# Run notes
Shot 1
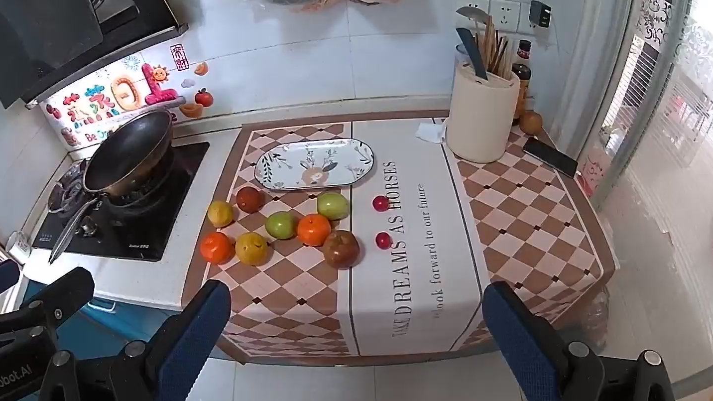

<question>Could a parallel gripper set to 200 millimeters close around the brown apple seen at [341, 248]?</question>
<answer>yes</answer>
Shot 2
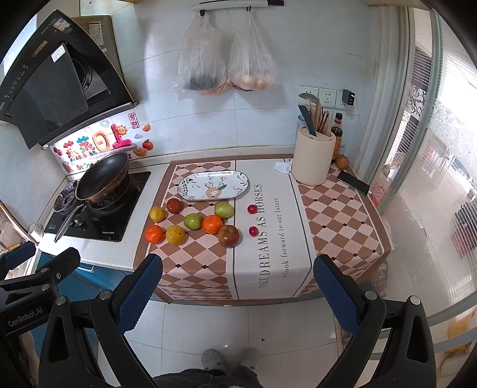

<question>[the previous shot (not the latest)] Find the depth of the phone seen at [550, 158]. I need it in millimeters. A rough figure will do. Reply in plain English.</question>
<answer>It's roughly 680 millimeters from the lens.</answer>
